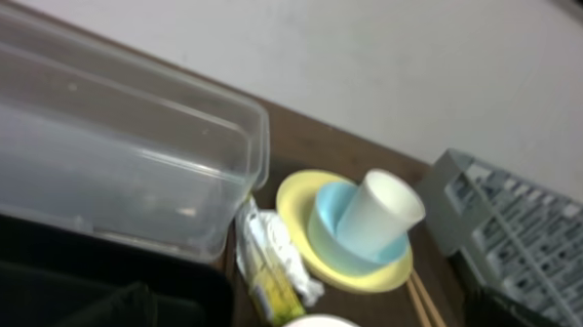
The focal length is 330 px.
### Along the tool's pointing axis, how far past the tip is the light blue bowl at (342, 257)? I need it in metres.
0.205 metres

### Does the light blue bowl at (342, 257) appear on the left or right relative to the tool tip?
right

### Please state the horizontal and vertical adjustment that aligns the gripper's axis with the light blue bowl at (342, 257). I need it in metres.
0.034 metres to the right, 0.146 metres down

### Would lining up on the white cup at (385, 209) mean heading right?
yes

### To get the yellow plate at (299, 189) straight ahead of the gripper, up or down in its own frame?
down

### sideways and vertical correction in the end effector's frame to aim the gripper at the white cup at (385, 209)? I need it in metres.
0.077 metres to the right, 0.098 metres down

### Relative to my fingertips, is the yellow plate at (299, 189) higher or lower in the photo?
higher

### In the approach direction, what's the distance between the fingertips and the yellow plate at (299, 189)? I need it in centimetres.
32.4 centimetres

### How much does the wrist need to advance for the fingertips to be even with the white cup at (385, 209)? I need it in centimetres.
22.1 centimetres

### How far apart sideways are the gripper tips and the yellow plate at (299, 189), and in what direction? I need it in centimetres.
1.4 centimetres to the left

